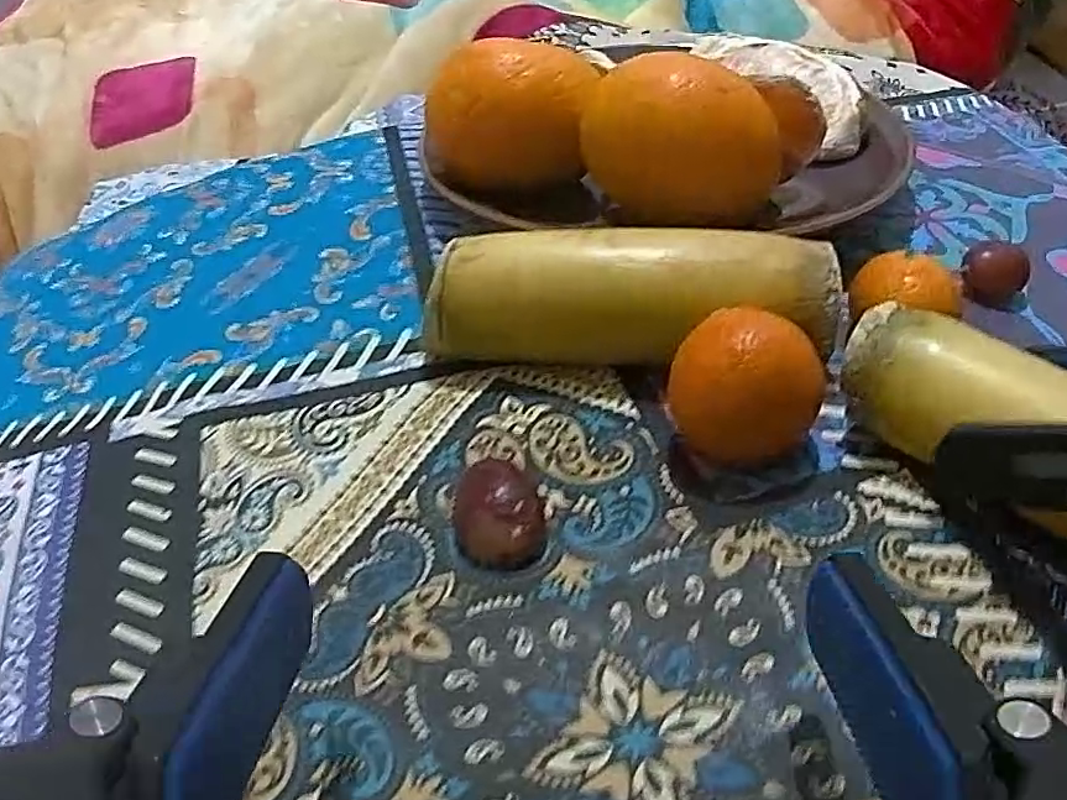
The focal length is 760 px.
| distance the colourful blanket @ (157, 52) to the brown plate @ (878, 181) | 57 centimeters |
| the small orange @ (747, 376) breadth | 4 centimeters |
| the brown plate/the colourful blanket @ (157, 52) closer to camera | the brown plate |
